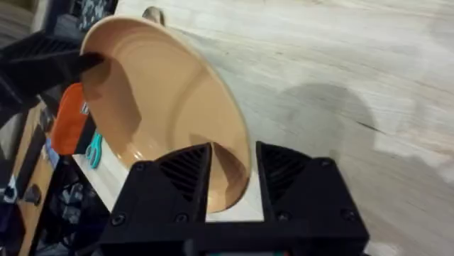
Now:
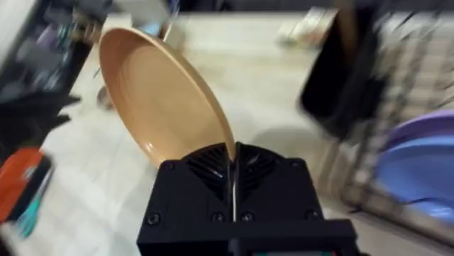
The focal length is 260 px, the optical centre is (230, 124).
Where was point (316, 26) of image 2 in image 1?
out of view
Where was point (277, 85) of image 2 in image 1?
out of view
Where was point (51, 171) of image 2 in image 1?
hidden
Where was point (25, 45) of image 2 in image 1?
out of view
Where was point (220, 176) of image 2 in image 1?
on the gripper
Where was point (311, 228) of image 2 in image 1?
on the gripper
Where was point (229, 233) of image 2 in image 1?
on the gripper
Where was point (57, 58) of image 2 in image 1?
out of view
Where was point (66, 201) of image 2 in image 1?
hidden
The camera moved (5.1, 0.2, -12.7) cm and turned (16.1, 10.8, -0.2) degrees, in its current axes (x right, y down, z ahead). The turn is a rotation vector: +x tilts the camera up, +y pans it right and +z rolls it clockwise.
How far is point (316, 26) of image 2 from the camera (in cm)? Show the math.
In image 1: out of view, so can't triangulate
Depth by eye ≈ 43.2 cm
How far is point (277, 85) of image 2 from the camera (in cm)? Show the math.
In image 1: out of view, so can't triangulate
Depth by eye ≈ 50.6 cm
